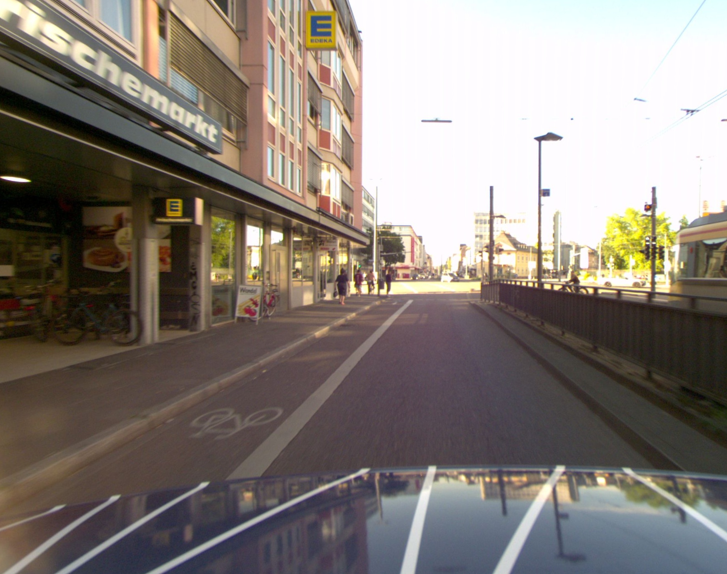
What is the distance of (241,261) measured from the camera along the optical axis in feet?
36.7

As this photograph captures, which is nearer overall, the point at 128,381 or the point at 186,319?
the point at 128,381

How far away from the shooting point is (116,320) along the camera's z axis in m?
8.01

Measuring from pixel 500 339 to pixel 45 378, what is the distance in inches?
320

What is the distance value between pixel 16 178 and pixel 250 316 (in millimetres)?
5203

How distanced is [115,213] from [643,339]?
10.7 meters

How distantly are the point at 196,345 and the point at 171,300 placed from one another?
1461 millimetres

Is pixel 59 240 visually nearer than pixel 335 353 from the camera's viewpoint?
No

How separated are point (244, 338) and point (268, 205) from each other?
3392 mm

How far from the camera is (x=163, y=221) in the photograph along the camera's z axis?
778 cm

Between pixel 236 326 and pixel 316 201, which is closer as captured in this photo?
pixel 236 326

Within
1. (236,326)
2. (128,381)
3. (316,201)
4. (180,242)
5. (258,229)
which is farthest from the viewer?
(316,201)

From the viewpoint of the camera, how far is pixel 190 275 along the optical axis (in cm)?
947

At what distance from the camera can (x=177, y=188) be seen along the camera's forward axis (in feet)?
24.2

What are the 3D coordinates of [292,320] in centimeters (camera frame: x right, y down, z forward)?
(-212, 105, 1280)

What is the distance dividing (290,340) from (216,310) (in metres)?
2.69

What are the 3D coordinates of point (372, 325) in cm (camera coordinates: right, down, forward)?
(40, 119, 1201)

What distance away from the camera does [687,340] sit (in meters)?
2.88

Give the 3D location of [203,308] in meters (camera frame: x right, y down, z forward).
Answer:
(-3.59, 0.47, 9.69)

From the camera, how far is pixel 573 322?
18.8 ft

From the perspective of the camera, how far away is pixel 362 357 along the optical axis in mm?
7695

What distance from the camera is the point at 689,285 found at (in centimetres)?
1030

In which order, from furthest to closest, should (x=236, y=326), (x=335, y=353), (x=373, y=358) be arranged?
(x=236, y=326)
(x=335, y=353)
(x=373, y=358)
